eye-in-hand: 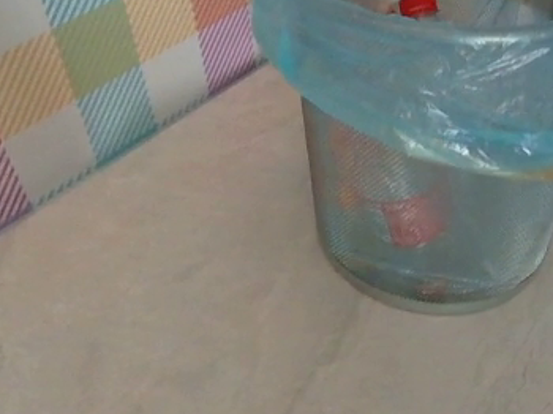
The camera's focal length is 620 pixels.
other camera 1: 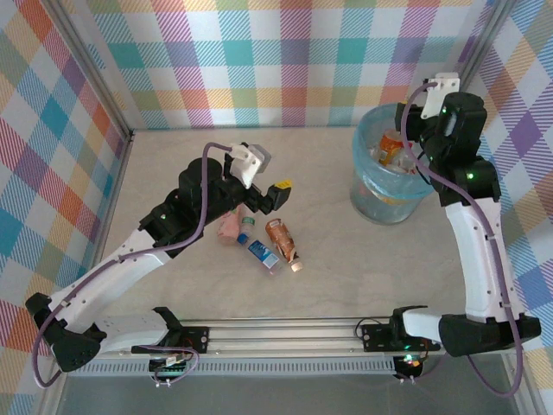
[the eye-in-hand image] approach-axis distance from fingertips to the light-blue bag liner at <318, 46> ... 29.5cm
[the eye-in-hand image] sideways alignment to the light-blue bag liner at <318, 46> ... right 3.0cm
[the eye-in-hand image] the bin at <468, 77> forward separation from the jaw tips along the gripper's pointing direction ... 24.9cm
